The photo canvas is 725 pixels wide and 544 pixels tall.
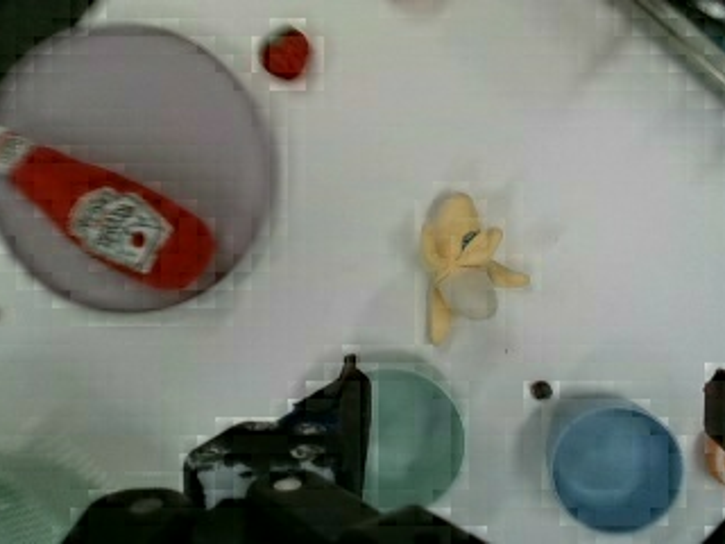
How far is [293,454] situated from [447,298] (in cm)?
49.6

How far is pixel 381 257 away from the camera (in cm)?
60.5

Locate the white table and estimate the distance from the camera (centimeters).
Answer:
[610,227], 61.4 centimeters

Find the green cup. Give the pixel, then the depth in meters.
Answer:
[411, 436], 0.595 meters

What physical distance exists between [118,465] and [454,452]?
278mm

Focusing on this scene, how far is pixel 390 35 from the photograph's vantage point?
61.0 cm

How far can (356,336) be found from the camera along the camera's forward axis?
0.600 metres

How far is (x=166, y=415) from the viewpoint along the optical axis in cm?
59.5

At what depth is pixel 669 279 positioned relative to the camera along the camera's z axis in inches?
24.13

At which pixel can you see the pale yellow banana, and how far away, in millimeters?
(458, 264), 603 millimeters

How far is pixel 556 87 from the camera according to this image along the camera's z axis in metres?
0.614

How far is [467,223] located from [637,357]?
19.2 cm

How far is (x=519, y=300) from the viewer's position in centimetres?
61.5

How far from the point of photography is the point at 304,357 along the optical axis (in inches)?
23.54

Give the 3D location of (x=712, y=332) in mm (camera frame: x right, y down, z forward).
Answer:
(312, 54, 612)

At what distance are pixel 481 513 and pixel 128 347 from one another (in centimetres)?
33.2

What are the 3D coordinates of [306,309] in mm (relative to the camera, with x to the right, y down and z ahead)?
(-47, 32, 600)
